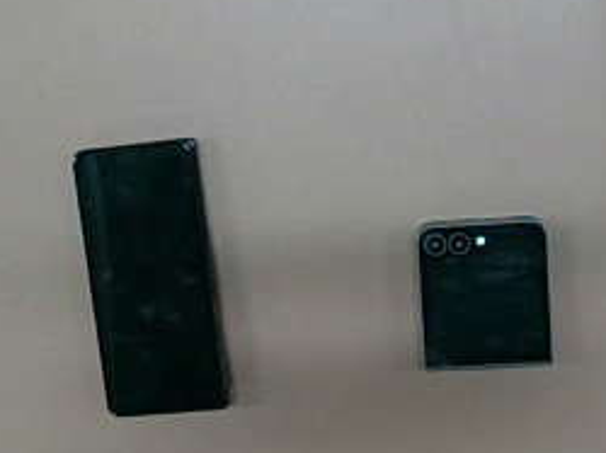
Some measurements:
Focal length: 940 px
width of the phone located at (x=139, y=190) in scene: 2.8 inches
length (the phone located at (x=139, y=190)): 6.2 inches
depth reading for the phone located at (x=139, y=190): 20.9 inches
